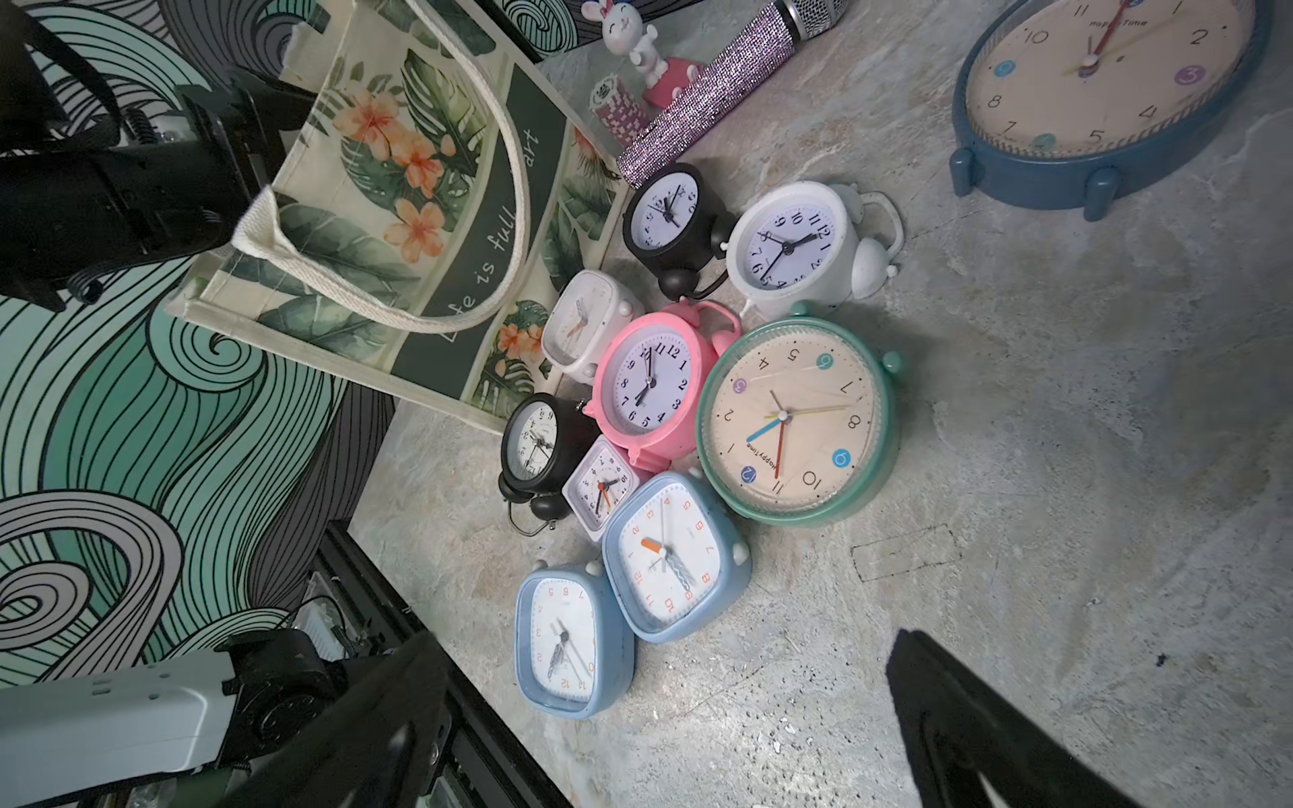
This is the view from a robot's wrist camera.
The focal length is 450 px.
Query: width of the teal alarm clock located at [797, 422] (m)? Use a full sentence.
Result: The teal alarm clock located at [797, 422] has a width of 0.125 metres.
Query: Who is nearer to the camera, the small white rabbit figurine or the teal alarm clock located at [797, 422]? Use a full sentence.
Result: Between the small white rabbit figurine and the teal alarm clock located at [797, 422], the one closer to the camera is the teal alarm clock.
